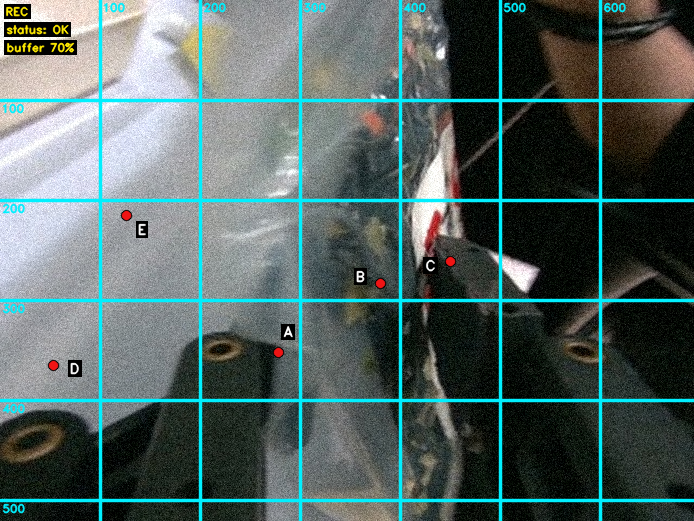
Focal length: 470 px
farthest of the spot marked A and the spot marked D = spot marked D
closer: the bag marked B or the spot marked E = bag marked B
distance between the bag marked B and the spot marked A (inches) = 1
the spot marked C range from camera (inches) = 4
